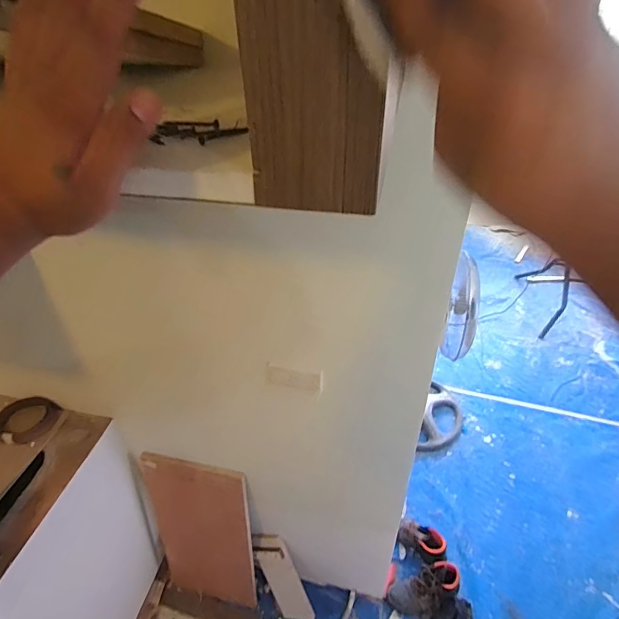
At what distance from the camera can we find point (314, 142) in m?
0.223

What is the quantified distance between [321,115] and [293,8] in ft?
0.155

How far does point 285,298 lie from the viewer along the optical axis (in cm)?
116.1

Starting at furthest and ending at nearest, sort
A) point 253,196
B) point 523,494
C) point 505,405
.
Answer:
point 505,405 > point 523,494 > point 253,196

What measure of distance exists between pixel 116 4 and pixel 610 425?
98.98 inches

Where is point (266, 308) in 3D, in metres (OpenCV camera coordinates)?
(-0.122, -0.004, 1.173)

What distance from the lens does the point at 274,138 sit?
22.8cm

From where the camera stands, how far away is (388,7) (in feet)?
0.543

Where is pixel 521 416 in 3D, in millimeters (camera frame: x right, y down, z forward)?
(1087, 551, 2171)

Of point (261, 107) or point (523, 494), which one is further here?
point (523, 494)

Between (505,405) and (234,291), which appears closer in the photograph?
(234,291)

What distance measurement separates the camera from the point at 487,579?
1606mm

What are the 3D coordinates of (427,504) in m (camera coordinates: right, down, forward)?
(0.514, 0.851, 1.840)

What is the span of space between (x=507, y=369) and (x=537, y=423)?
1.129 feet

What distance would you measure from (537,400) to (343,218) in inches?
68.63

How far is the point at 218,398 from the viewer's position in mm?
1296

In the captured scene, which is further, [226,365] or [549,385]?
[549,385]

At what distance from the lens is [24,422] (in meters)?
1.191

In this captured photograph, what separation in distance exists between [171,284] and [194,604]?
1293 mm

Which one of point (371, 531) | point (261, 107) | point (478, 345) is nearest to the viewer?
point (261, 107)

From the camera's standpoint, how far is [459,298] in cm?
180.7

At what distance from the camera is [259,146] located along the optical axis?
0.763 feet

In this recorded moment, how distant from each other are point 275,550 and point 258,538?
0.071 meters
